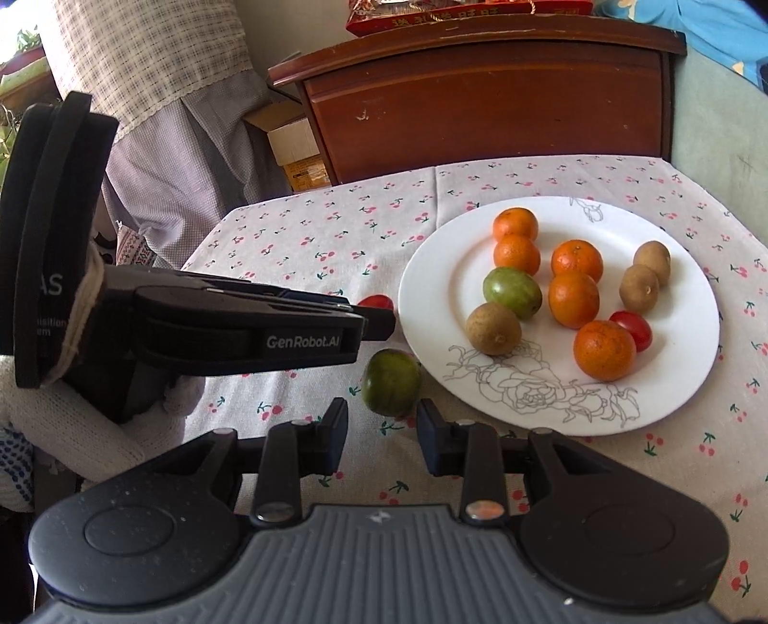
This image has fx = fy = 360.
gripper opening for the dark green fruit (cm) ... 3
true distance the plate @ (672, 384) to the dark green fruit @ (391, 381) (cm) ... 14
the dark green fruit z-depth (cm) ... 16
